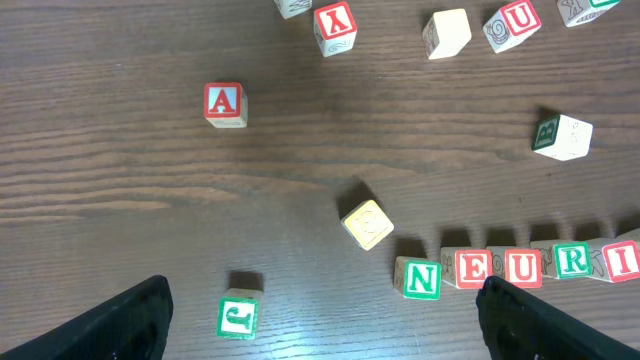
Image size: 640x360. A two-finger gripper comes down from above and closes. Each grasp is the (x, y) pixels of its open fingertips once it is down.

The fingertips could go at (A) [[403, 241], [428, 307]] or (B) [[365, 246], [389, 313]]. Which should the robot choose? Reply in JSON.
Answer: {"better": "A", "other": "slips"}

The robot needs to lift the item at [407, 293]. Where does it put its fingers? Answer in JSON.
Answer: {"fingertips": [[410, 321], [414, 228]]}

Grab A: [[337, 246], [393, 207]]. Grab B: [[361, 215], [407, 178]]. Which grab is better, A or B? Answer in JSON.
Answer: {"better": "A", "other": "finger_hits_object"}

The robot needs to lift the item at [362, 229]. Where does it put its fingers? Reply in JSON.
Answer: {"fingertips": [[339, 242], [386, 205]]}

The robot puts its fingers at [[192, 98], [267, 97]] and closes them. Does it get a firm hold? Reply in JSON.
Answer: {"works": true}

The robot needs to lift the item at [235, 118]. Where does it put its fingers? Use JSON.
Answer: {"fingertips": [[201, 110], [258, 110]]}

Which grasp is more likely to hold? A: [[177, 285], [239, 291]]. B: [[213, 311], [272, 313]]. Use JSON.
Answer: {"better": "B", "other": "finger_hits_object"}

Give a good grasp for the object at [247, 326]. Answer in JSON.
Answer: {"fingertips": [[212, 305], [274, 313]]}

